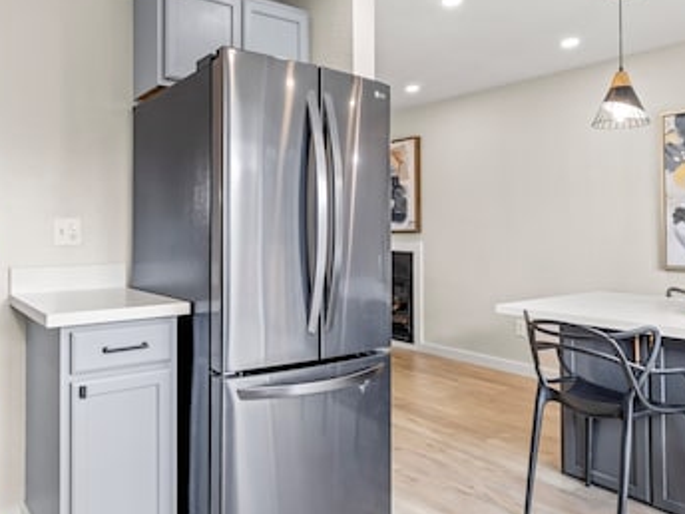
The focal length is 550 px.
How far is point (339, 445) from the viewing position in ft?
6.71

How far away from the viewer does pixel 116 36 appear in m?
2.39

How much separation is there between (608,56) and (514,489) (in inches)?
124

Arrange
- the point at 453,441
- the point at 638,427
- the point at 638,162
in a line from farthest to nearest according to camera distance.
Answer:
1. the point at 638,162
2. the point at 453,441
3. the point at 638,427

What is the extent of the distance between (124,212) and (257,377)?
3.67ft

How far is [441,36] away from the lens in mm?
3684

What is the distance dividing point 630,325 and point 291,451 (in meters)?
1.47

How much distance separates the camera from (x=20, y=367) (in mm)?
2143

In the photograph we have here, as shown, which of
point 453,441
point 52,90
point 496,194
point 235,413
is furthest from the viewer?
point 496,194

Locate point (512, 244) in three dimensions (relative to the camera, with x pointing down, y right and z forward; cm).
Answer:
(-12, 142, 497)

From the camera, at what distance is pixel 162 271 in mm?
2140

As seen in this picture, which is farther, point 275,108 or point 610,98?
point 610,98

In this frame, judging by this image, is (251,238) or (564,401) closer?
(251,238)

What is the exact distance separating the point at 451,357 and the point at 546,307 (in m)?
2.78

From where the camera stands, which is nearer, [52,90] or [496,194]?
[52,90]

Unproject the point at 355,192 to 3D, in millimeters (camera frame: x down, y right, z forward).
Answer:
(-248, 34, 2096)

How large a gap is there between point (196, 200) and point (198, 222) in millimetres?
80

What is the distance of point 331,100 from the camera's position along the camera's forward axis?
6.60 ft

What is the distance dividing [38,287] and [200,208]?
89cm

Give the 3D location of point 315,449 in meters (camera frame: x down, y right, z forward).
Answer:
(0.68, -0.11, 1.97)

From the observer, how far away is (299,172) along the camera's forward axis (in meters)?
1.93

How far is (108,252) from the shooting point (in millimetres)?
2395

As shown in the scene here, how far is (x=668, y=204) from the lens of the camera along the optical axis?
4.07 m
